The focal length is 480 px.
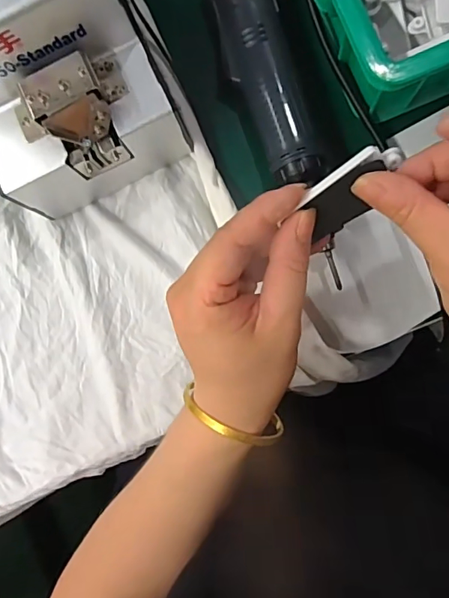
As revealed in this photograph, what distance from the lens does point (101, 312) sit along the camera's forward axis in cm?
37.0

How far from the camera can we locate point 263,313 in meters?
0.24

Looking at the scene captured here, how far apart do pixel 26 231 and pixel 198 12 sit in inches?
9.03

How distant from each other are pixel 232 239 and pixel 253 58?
18.3 centimetres

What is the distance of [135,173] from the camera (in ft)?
1.21

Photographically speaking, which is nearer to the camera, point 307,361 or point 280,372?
point 280,372

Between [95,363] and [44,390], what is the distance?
0.05 meters

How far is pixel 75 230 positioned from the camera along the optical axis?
14.92 inches

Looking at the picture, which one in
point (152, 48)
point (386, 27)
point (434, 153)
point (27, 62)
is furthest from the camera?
point (152, 48)

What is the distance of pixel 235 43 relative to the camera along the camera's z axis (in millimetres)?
346

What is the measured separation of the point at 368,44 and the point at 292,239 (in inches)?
6.05

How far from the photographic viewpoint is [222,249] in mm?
232

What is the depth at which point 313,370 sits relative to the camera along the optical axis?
346 mm

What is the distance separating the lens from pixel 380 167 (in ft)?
0.76

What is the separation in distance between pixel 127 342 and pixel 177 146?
0.523ft

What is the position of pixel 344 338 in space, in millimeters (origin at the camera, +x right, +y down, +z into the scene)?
(89, 28, 357)

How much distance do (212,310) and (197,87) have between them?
0.777 ft

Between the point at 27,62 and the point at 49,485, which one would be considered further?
the point at 49,485

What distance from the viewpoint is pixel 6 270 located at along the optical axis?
1.240 ft

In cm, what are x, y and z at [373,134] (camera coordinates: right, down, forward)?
(10.9, -12.2, 34.7)

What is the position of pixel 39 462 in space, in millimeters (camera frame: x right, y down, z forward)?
(-144, 126, 373)

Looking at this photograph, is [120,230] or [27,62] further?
[120,230]

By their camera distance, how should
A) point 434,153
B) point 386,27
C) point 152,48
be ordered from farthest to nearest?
point 152,48 → point 386,27 → point 434,153
